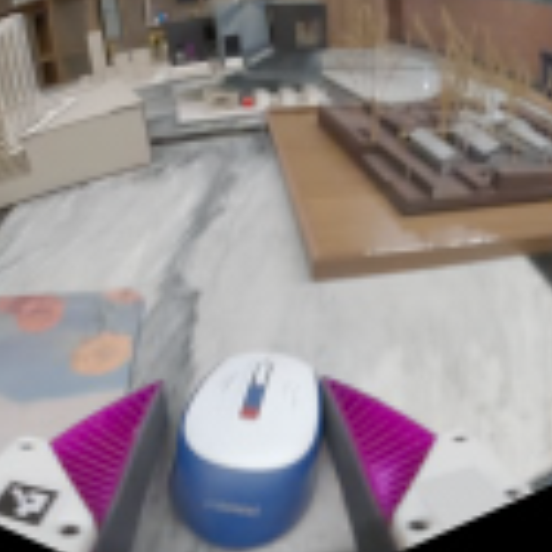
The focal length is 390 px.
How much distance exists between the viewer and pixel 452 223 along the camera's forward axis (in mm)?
333

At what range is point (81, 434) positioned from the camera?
0.350 feet

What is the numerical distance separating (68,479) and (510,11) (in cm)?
602.8

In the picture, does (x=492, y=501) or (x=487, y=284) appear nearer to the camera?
(x=492, y=501)

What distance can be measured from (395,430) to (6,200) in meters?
0.516

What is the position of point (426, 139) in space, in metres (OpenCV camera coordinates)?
(0.176, -0.151, 0.400)

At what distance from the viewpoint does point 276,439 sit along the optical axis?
0.457 feet

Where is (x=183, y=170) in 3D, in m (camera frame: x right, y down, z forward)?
(-0.116, -0.134, 0.468)

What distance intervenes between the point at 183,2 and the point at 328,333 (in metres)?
6.426

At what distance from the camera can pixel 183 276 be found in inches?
11.83

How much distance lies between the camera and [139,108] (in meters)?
0.436

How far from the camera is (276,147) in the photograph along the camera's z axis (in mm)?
464

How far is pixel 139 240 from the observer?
344 mm

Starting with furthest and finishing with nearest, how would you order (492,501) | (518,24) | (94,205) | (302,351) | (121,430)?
(518,24) > (94,205) > (302,351) > (121,430) > (492,501)

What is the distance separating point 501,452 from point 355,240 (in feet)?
0.679

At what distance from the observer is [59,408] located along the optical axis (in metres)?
0.198

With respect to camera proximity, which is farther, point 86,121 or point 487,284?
point 86,121

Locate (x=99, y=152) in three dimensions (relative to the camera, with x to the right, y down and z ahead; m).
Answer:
(-0.226, -0.158, 0.444)

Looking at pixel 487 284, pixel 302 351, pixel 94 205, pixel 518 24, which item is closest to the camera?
pixel 302 351

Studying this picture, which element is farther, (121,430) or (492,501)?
(121,430)

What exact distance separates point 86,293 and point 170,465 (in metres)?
0.169

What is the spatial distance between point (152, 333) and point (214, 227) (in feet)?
0.452

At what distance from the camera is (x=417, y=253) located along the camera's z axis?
0.284 m
